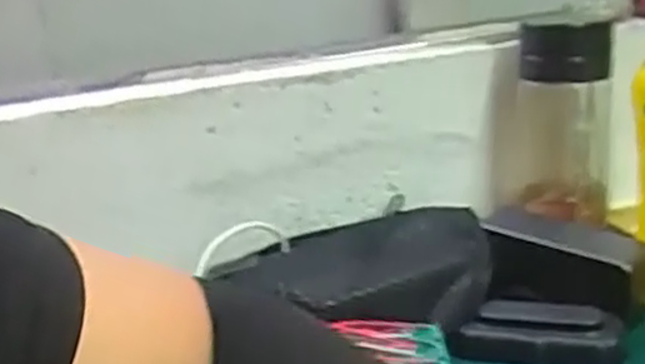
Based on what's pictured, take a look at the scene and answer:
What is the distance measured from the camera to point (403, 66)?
0.694 meters

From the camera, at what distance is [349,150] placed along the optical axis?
0.732 metres

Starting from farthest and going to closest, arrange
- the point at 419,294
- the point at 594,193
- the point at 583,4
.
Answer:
1. the point at 583,4
2. the point at 594,193
3. the point at 419,294

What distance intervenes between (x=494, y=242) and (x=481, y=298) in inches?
2.06

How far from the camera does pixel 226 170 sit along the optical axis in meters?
0.716

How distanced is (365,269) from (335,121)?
0.146 meters

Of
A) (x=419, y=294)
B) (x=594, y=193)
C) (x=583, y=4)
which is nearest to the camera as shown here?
(x=419, y=294)

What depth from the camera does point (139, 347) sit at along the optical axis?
295mm

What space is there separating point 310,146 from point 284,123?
3.1cm

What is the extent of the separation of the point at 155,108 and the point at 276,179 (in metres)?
0.120

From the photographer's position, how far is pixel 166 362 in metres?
0.297

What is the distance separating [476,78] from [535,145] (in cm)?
7.4

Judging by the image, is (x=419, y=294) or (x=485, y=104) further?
(x=485, y=104)

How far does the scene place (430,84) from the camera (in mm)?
707

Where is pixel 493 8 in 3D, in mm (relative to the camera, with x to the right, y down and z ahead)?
(172, -175, 882)

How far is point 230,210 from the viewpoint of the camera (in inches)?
28.83

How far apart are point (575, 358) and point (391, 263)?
0.486 ft

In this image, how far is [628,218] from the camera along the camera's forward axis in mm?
781

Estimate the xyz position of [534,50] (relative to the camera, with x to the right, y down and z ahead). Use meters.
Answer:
(0.158, -0.098, 0.650)

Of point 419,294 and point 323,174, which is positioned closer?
point 419,294

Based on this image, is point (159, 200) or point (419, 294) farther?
point (159, 200)

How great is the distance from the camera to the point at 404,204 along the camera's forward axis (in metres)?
0.738

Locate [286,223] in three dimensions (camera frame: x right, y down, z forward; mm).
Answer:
(-30, 34, 733)
